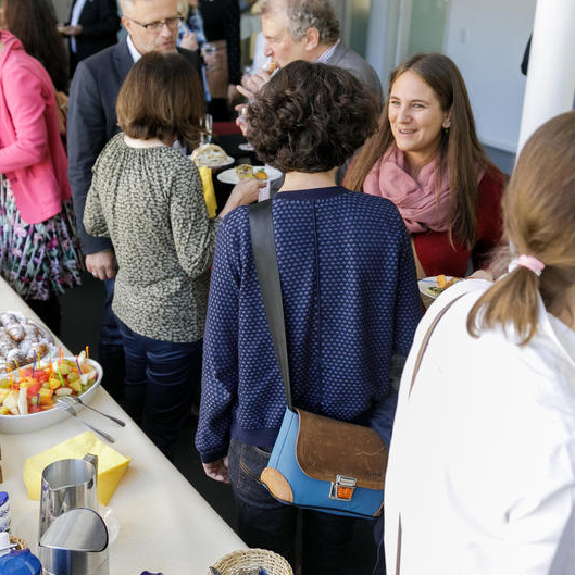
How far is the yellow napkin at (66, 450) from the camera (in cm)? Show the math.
Opposite edges: (23, 467), (129, 467)
True size ≈ 21.6 cm
Apparent size = 129 - 23 = 106 px
Focal length ≈ 790 px
Distance from the camera = focal length × true size / apparent size = 790 × 21.6 / 106 = 161.0 cm
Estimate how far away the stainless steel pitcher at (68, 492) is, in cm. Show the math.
Opposite edges: (95, 456), (39, 540)
True size ≈ 17.9 cm
Apparent size = √((95 - 39)² + (540 - 456)²) = 101 px
Distance from the camera = focal length × true size / apparent size = 790 × 17.9 / 101 = 140.0 cm
